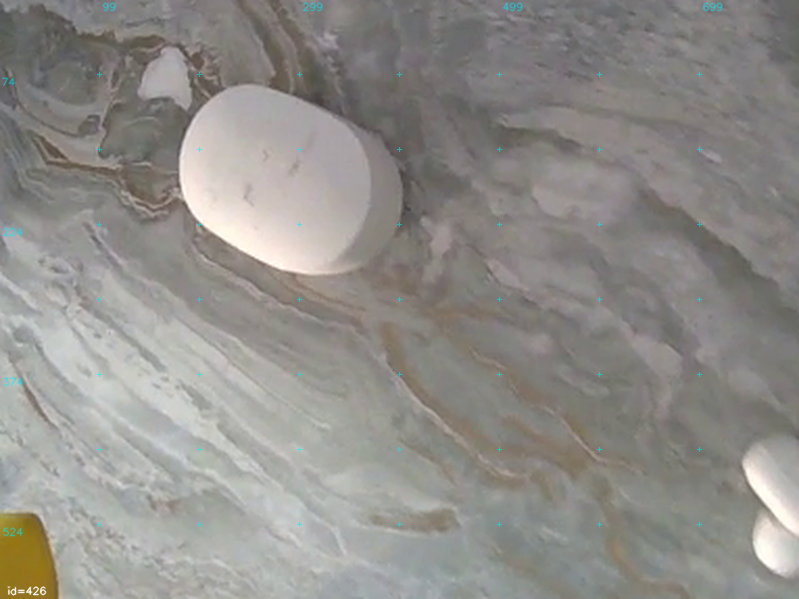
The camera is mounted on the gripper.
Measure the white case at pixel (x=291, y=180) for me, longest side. 6.0 cm
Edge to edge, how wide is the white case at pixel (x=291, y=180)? 4.1 cm
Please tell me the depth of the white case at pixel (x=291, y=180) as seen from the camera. 19.5 cm
